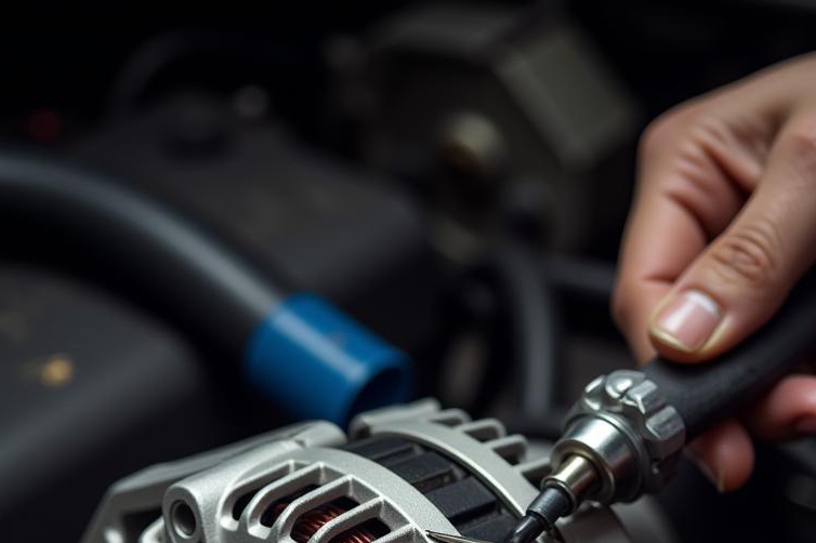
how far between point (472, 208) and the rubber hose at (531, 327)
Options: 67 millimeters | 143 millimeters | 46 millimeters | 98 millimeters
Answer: 143 millimeters
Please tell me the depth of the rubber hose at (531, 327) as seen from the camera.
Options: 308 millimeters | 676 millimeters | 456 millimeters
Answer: 676 millimeters
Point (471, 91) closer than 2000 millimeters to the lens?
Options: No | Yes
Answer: Yes
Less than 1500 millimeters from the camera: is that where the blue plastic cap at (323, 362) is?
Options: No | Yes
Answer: Yes
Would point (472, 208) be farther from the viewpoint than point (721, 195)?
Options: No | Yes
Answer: Yes
